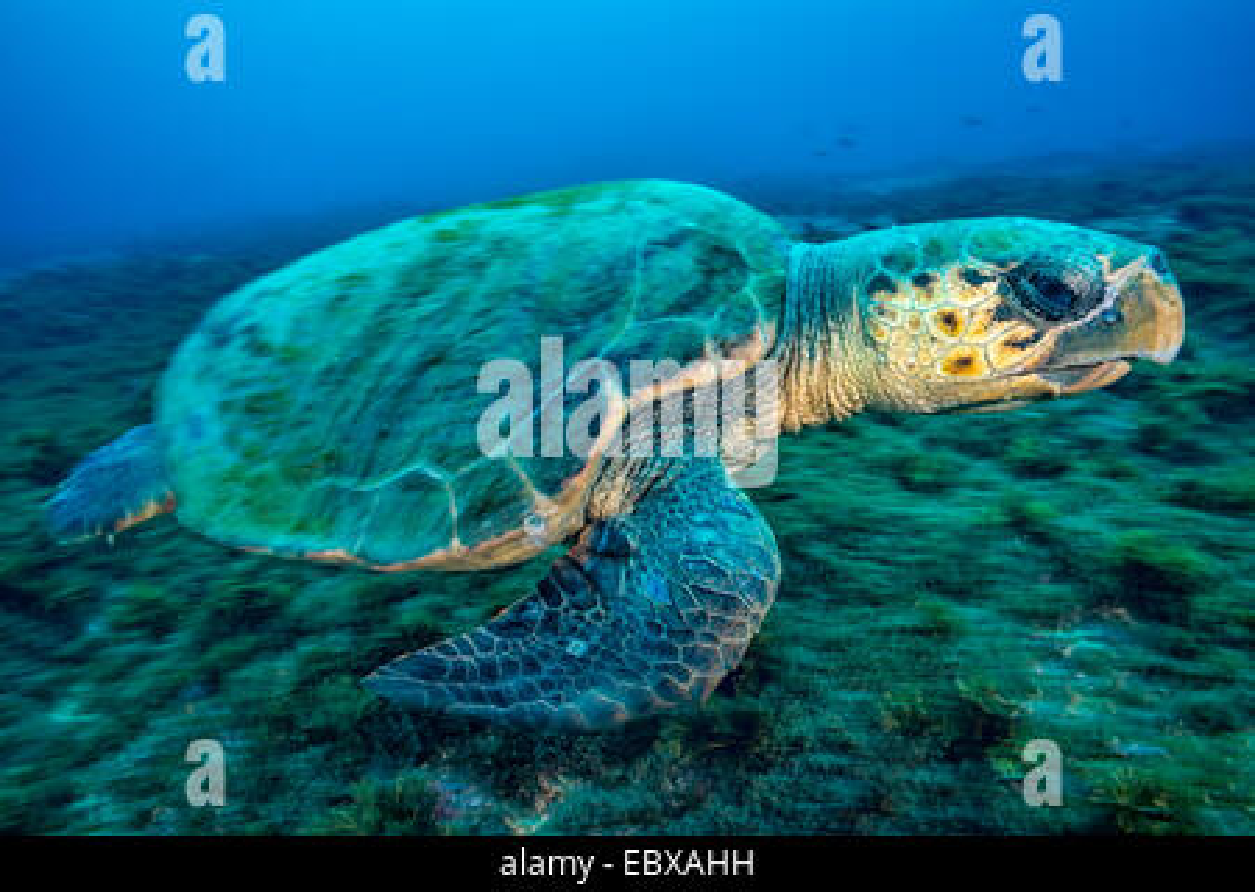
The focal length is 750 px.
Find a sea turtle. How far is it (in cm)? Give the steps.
Position in the image: (645, 500)
Edge pixels: (51, 517), (1181, 299)
Size in the image = √((1181 - 51)² + (517 - 299)²) = 1151 px
Actual size ≈ 130.0 cm
Depth = focal length · actual size / size in the image = 750 · 130.0 / 1151 = 84.7 cm
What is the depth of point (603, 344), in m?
0.810
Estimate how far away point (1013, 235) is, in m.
0.853
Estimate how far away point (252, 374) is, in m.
0.937
